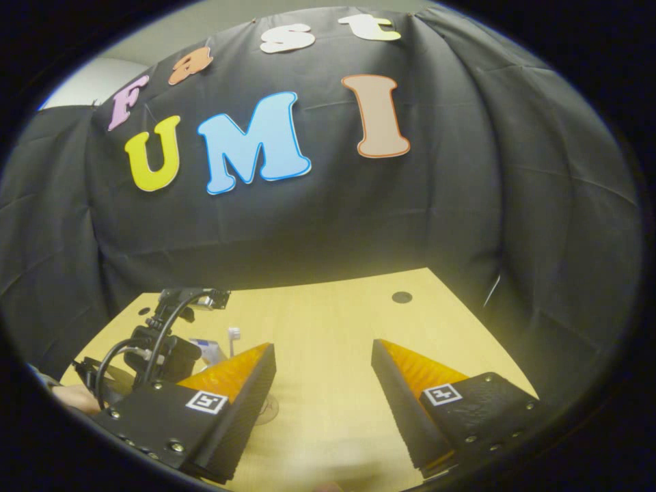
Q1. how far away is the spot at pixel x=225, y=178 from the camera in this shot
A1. ~613 millimetres

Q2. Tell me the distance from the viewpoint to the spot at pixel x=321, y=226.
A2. ~654 millimetres

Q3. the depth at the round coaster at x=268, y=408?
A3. ~286 millimetres

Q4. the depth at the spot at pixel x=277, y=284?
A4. ~757 millimetres

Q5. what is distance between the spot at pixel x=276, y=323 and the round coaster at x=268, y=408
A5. ~290 millimetres

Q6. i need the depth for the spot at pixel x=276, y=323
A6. ~559 millimetres

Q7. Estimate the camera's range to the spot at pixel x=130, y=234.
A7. ~707 millimetres

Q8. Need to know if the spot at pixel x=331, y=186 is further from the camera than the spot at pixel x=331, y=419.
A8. yes

